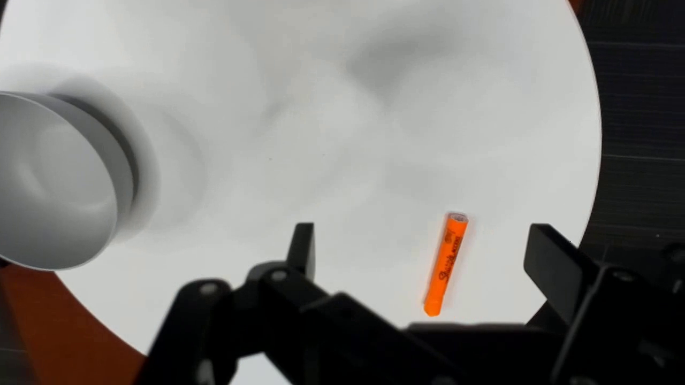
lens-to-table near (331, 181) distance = 388 millimetres
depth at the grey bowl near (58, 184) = 414 millimetres
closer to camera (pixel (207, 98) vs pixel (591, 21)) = Pixel (207, 98)
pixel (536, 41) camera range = 330 millimetres
